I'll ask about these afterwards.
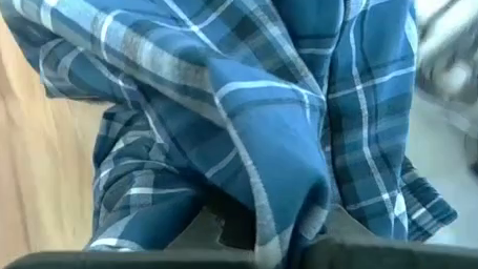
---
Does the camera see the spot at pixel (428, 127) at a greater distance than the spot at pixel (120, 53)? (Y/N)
Y
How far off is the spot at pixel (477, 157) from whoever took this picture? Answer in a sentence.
Seen from the camera, the spot at pixel (477, 157) lies at a depth of 2.275 metres.
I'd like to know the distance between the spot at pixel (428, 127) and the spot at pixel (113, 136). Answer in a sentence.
The spot at pixel (113, 136) lies at a distance from the spot at pixel (428, 127) of about 2.546 metres.
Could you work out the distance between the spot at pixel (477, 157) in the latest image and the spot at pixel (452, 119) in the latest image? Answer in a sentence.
A straight line from the spot at pixel (477, 157) in the latest image to the spot at pixel (452, 119) in the latest image would be 0.348 metres long.
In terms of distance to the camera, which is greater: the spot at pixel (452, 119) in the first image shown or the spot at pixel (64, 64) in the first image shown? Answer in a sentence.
Of the spot at pixel (452, 119) in the first image shown and the spot at pixel (64, 64) in the first image shown, the more distant from the viewpoint is the spot at pixel (452, 119) in the first image shown.
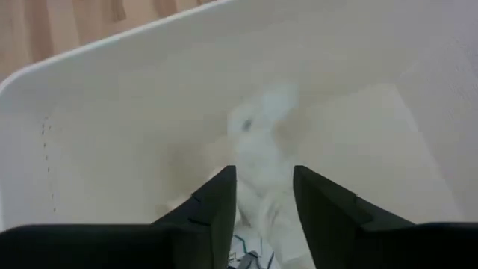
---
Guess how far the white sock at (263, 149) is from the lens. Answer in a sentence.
The white sock at (263, 149) is at a depth of 0.303 metres.
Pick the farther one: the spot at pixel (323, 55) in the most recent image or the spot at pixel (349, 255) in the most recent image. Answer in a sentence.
Comparing how far the spot at pixel (323, 55) in the most recent image and the spot at pixel (349, 255) in the most recent image are from the camera, the farther is the spot at pixel (323, 55) in the most recent image.
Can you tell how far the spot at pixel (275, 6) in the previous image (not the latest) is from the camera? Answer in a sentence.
Seen from the camera, the spot at pixel (275, 6) in the previous image (not the latest) lies at a depth of 0.100 metres.
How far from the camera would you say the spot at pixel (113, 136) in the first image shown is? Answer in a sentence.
From where the picture was taken, the spot at pixel (113, 136) in the first image shown is about 0.113 metres away.
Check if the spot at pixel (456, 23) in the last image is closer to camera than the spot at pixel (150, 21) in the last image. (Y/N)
Y
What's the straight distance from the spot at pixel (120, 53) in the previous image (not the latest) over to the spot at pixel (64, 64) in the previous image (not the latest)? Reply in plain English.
Straight-line distance, the spot at pixel (120, 53) in the previous image (not the latest) to the spot at pixel (64, 64) in the previous image (not the latest): 0.029 metres.
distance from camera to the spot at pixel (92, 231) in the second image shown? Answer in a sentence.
Along the camera's viewing axis, the spot at pixel (92, 231) in the second image shown is 0.035 metres out.
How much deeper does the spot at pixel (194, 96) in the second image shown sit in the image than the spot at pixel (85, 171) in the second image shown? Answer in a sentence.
Along the optical axis, the spot at pixel (194, 96) in the second image shown lies beyond the spot at pixel (85, 171) in the second image shown by 0.038 metres.
